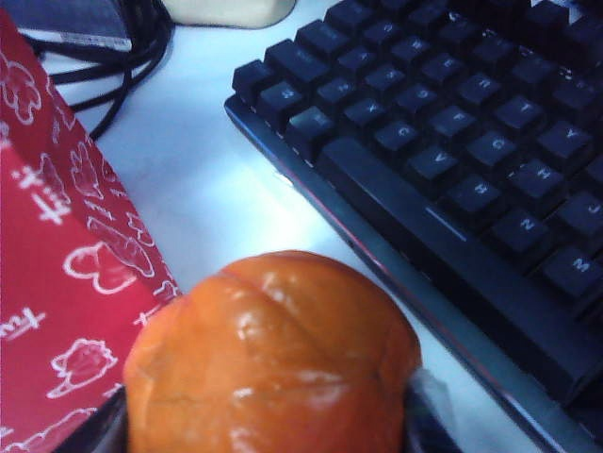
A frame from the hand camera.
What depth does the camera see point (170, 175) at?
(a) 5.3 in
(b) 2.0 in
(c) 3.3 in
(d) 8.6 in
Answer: (d)
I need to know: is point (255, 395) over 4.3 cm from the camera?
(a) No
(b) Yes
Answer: (b)
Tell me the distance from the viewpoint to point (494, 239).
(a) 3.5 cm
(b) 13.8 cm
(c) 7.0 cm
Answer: (b)
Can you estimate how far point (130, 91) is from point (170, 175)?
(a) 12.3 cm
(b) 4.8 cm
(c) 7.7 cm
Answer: (c)
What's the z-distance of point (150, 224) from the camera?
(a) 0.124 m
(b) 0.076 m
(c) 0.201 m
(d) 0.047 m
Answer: (c)
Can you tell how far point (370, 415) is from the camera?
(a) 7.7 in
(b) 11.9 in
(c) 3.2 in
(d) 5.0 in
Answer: (c)
